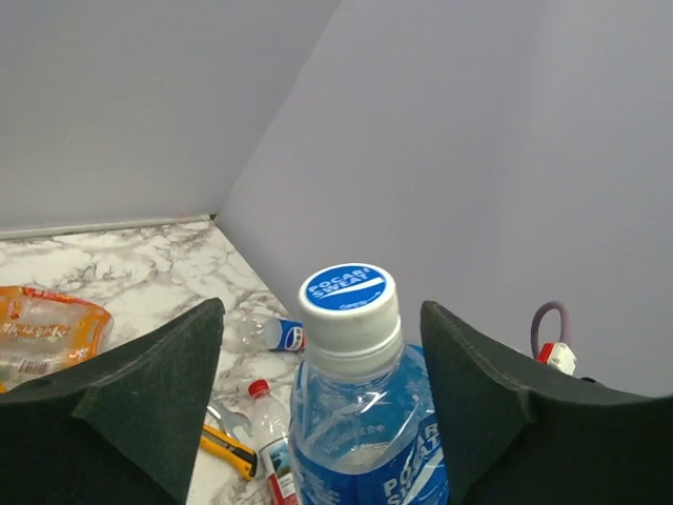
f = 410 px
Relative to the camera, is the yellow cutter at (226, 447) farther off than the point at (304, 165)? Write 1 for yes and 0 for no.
0
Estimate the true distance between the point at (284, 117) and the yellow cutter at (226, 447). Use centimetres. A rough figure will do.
64
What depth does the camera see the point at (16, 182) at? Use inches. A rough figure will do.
23
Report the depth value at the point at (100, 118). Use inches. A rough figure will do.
24
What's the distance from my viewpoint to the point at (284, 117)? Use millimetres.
874
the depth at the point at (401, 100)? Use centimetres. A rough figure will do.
74
